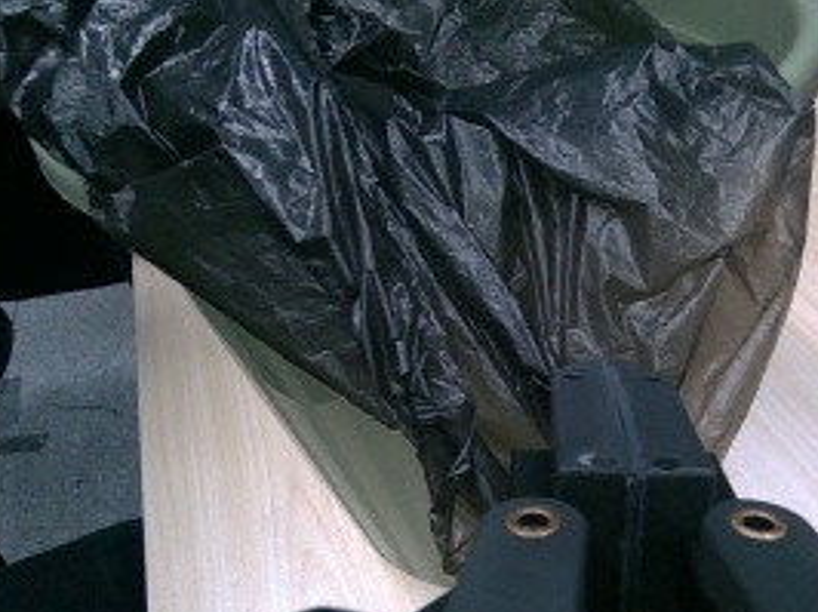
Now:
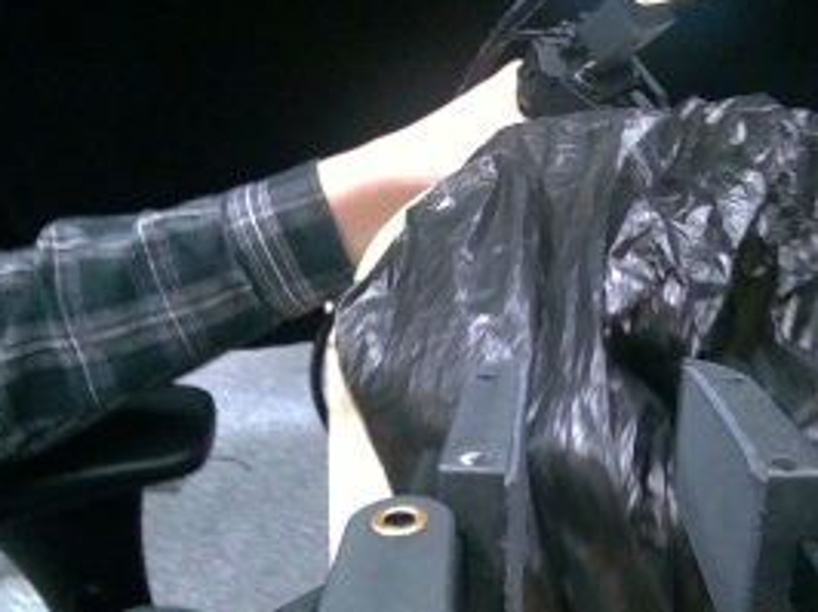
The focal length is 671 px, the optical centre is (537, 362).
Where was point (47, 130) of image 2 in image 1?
out of view
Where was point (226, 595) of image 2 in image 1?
hidden
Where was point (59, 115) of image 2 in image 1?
out of view
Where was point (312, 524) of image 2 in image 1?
hidden
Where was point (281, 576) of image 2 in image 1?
hidden
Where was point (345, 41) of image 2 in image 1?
out of view
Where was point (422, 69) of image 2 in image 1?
out of view
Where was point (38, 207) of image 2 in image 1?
out of view
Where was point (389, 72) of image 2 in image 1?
out of view
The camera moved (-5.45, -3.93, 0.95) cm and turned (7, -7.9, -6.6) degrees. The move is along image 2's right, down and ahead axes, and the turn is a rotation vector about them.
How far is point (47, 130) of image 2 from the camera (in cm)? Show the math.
Match in image 1: out of view, so can't triangulate
Depth ≈ 101.8 cm
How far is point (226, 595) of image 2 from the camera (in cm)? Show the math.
Match in image 1: hidden, so can't triangulate
Depth ≈ 111.7 cm
